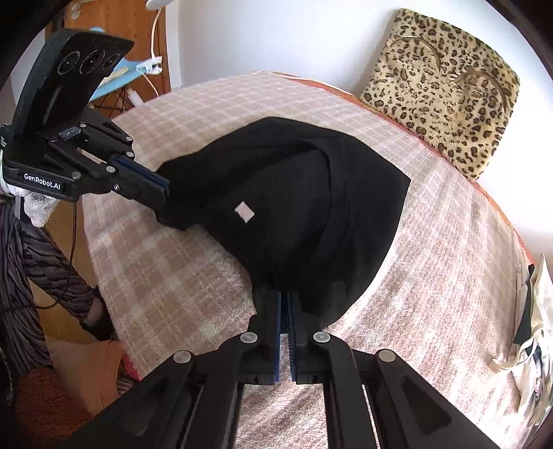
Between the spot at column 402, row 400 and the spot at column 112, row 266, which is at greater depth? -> spot at column 112, row 266
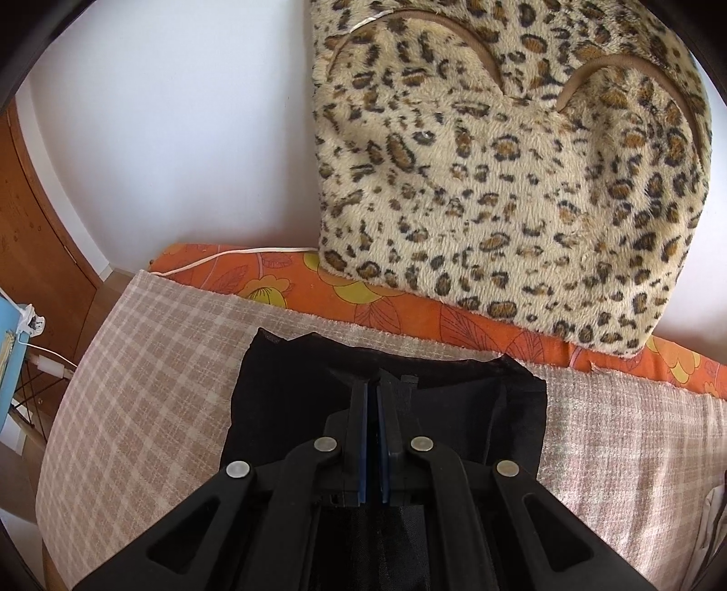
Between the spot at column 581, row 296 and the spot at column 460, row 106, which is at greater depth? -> spot at column 581, row 296
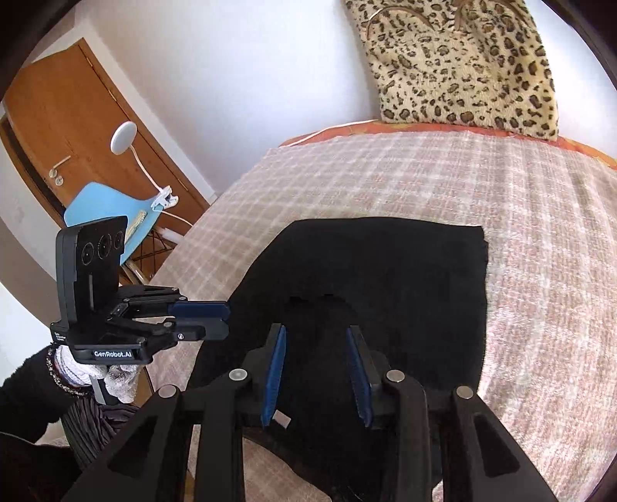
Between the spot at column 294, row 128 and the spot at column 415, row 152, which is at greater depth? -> spot at column 294, row 128
